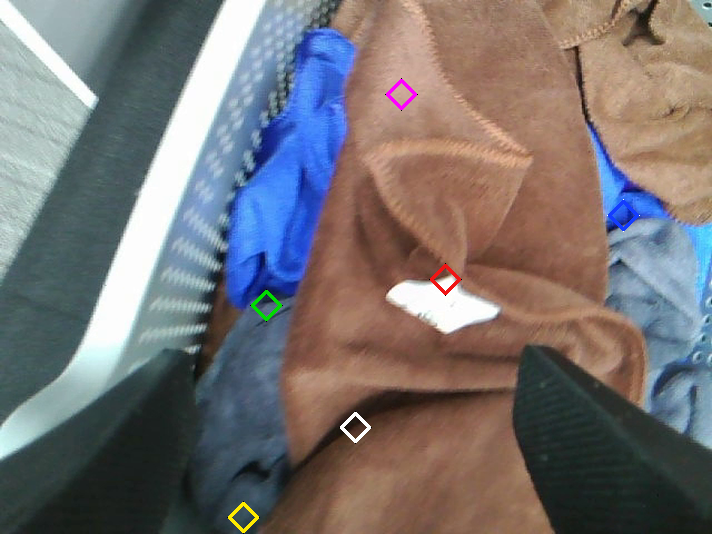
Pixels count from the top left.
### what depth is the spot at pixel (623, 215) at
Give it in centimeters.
31.3

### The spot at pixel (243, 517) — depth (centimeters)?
25.8

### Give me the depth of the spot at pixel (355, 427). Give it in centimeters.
22.5

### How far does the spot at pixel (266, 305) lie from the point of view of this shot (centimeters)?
25.3

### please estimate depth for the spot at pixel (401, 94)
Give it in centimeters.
24.8

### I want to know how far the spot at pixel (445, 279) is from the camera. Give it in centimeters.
18.1

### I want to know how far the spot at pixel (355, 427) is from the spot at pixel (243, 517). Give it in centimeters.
8.1

